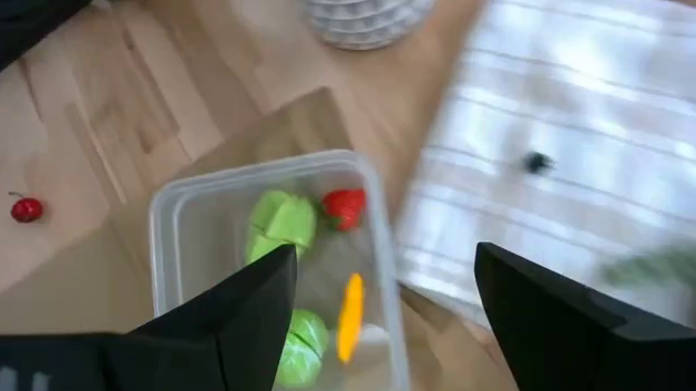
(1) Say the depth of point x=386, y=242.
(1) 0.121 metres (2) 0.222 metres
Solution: 2
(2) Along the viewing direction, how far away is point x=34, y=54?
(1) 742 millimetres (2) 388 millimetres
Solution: 2
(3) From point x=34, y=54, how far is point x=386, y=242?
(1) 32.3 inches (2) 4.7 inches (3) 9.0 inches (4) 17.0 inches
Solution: 4
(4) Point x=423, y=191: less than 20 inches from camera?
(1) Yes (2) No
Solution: 1
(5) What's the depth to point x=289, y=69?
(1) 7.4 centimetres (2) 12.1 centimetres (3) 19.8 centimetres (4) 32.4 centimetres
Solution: 4
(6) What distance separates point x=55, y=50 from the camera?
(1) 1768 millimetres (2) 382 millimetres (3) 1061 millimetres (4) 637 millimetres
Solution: 2
